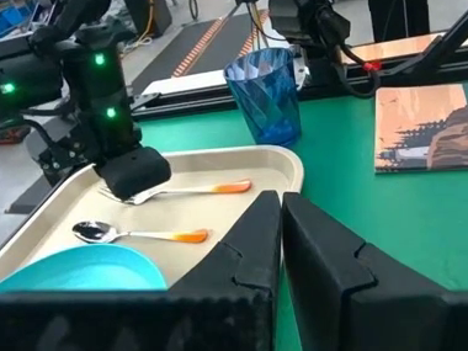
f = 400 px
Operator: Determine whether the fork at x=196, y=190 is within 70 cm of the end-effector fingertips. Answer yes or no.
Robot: Yes.
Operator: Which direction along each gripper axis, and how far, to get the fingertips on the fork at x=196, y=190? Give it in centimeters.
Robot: Left by 7.2 cm; down by 17.7 cm; forward by 35.1 cm.
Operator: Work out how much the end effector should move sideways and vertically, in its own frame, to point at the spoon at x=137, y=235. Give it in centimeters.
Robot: Left by 13.7 cm; down by 21.2 cm.
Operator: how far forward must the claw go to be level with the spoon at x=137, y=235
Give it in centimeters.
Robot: 30.3 cm.
